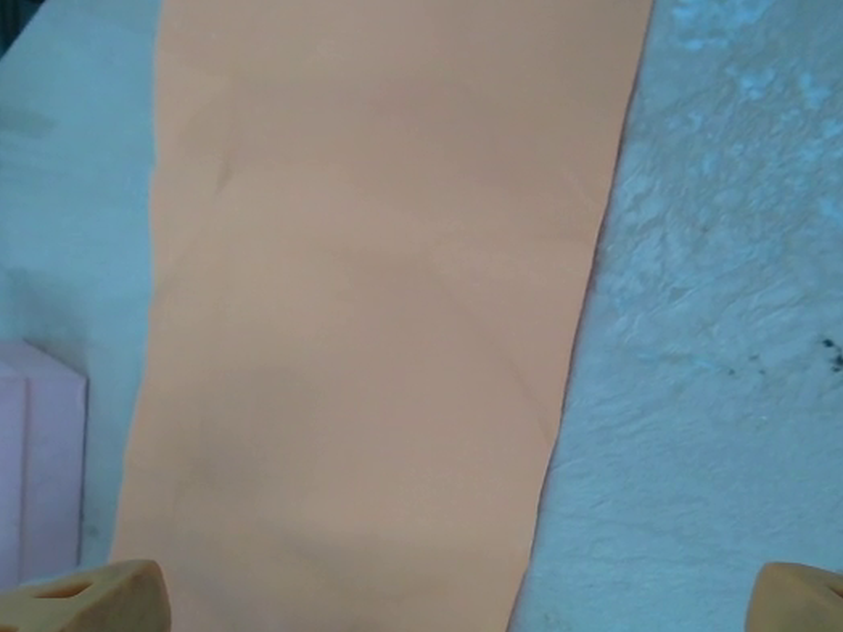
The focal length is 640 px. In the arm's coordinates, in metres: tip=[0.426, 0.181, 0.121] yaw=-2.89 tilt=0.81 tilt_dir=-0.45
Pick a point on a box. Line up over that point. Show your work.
Box: pixel (12, 399)
Going straight down, the gripper lands at: (701, 488)
Gap right in the image ≈ -0.425 m
Gap up in the image ≈ 0.016 m
Image right, in the arm's axes = (cos(yaw), sin(yaw)) = (cos(-2.89), sin(-2.89)) = (-0.969, -0.249)
Image up, in the arm's axes = (-sin(yaw), cos(yaw)) = (0.249, -0.969)
Move = gap right × image right + gap up × image up = -0.425 × (-0.969, -0.249) + 0.016 × (0.249, -0.969) = (0.416, 0.090) m
Goal = tip + move = (0.426, 0.181) + (0.416, 0.090) = (0.842, 0.271) m
Length of the move = √(0.416² + 0.090²) = 0.426 m
Already lined up (within 0.02 m)? 0.426 ≥ 0.02, so no
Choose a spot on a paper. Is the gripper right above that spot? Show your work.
Paper: pixel (386, 153)
Going straight down, the gripper lands at: (701, 488)
Gap right in the image ≈ -0.120 m
Gap up in the image ≈ 0.120 m
Image right, in the arm's axes = (cos(yaw), sin(yaw)) = (cos(-2.89), sin(-2.89)) = (-0.969, -0.249)
Image up, in the arm's axes = (-sin(yaw), cos(yaw)) = (0.249, -0.969)
Move = gap right × image right + gap up × image up = -0.120 × (-0.969, -0.249) + 0.120 × (0.249, -0.969) = (0.146, -0.086) m
Goal = tip + move = (0.426, 0.181) + (0.146, -0.086) = (0.572, 0.095) m
Length of the move = √(0.146² + (-0.086)²) = 0.169 m
Lined up (within 0.02 m)? 0.169 ≥ 0.02, so no
